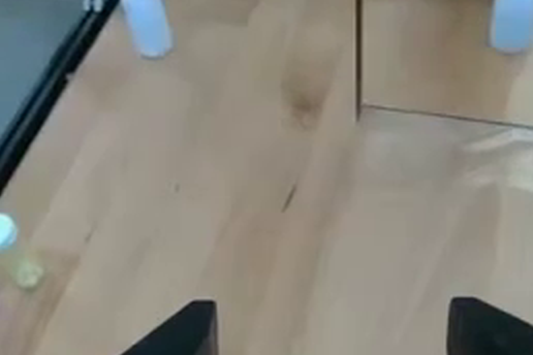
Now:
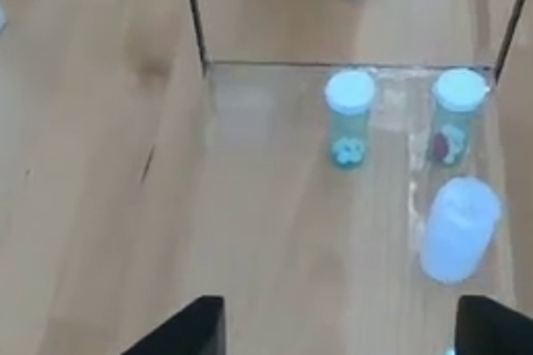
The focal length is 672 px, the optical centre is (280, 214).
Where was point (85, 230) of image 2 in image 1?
[224, 252]
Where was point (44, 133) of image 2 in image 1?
[196, 154]
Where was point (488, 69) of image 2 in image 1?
out of view
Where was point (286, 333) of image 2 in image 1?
out of view
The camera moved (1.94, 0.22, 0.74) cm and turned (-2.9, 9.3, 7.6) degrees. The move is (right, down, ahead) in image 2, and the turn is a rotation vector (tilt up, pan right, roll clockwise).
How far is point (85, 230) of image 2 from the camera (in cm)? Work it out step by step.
Match in image 1: (224, 252)
Lens distortion: small
Corrected for the turn = (224, 252) rotated by (2.9, -9.3, -7.6) degrees = (116, 233)
Parallax in x = 116 - 85 = 31 px
Pixels from centre = 116 - 280 = -164 px
Depth = (focal length · move right - pixels from centre · move ahead) / parallax = (672 · 1.94 - (-164) · 0.74) / 31 = (1303.68 - (-121.36)) / 31 = 1425.04 / 31 = 46.0 cm
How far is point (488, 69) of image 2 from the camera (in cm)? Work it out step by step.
Match in image 1: out of view, so can't triangulate
Depth ≈ 51.4 cm
